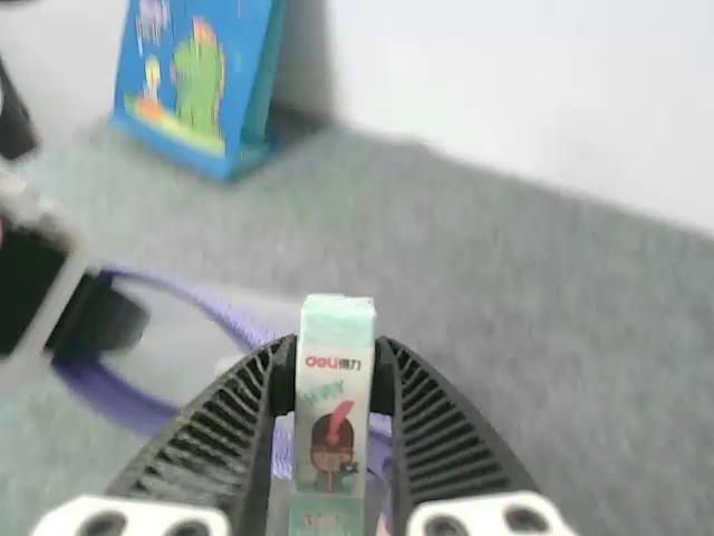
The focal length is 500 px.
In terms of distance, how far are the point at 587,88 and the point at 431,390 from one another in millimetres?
364

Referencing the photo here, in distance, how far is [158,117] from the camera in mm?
533

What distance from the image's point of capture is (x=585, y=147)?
421 mm

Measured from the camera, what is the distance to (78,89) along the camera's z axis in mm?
809

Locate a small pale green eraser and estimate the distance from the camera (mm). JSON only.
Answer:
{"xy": [330, 419], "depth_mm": 120}

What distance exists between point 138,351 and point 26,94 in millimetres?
804

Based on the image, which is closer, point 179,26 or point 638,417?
point 638,417

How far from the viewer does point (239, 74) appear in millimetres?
473

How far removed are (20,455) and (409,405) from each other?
1.092ft

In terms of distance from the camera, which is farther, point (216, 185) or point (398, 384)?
point (216, 185)

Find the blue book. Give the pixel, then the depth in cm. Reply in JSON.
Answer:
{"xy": [199, 80], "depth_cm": 49.8}

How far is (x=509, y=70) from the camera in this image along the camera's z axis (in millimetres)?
418

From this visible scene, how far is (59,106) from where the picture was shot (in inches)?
34.51

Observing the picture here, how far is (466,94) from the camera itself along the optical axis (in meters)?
0.45

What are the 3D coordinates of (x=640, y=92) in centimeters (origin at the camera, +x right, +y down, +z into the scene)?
(20.2, -13.1, 37.4)

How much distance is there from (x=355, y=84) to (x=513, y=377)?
330mm

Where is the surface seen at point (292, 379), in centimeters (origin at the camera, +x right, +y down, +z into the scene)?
(-1.8, 2.6, 12.1)

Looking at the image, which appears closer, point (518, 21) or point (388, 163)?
point (518, 21)

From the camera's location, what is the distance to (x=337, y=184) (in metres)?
0.52
